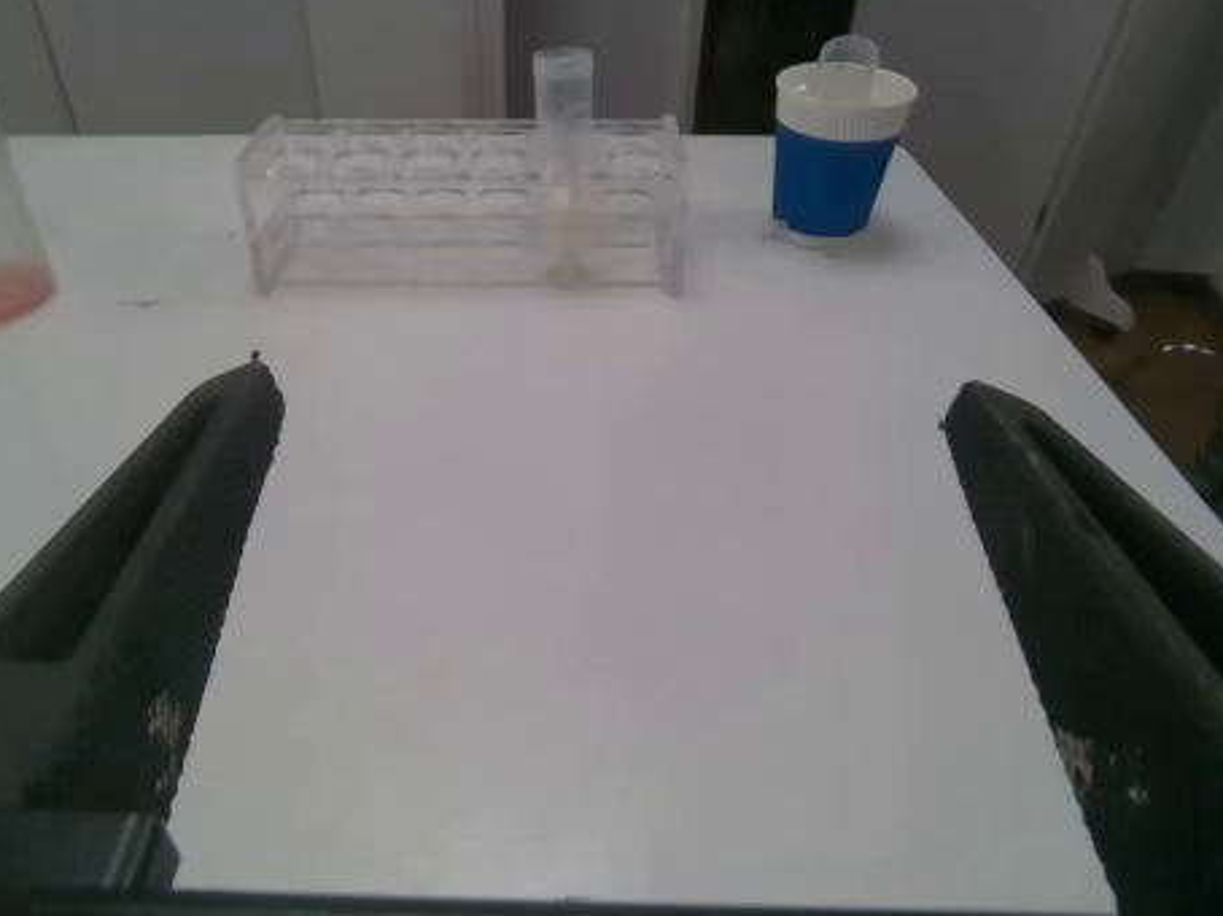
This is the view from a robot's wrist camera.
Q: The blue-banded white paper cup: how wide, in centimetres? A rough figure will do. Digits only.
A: 6
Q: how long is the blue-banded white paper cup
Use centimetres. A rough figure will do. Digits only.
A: 9
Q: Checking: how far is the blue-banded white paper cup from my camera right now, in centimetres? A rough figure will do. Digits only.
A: 48
